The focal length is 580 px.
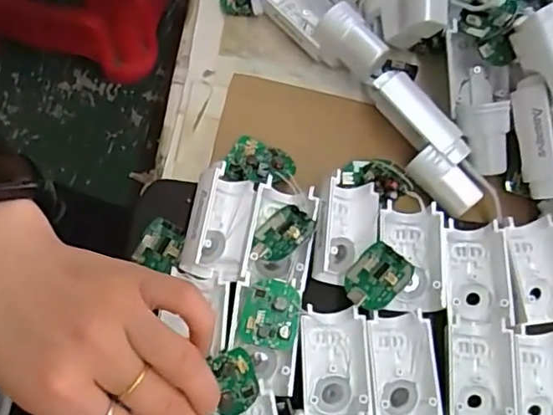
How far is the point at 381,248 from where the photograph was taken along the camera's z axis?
0.998 ft

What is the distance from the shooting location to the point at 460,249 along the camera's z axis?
33.0 centimetres

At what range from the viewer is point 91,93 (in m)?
1.142

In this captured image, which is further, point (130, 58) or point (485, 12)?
point (130, 58)

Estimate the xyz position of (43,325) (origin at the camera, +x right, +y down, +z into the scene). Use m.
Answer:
(-0.090, 0.046, 0.223)

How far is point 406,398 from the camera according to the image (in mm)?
297

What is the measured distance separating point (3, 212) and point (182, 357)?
107 mm

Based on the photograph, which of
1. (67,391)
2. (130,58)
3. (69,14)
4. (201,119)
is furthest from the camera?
(130,58)

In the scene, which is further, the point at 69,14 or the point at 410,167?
the point at 69,14

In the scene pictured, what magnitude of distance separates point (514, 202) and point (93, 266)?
252mm

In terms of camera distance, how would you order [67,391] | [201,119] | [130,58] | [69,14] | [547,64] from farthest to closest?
[130,58] > [69,14] > [201,119] > [547,64] > [67,391]

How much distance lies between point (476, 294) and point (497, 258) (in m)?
0.025

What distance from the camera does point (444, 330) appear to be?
1.017ft

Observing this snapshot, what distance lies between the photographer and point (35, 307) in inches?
8.92

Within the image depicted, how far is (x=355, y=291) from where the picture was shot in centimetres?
29.7

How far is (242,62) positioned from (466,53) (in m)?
0.142

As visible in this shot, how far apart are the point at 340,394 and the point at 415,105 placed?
16.8 centimetres

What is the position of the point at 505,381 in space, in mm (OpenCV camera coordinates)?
(122, 93, 305)

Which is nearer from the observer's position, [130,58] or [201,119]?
[201,119]

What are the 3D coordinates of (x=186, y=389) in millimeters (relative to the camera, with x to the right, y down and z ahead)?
(-37, 74, 235)

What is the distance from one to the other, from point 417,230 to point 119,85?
94.4 cm

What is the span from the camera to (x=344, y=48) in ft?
1.157

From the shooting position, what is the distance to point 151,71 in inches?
44.29
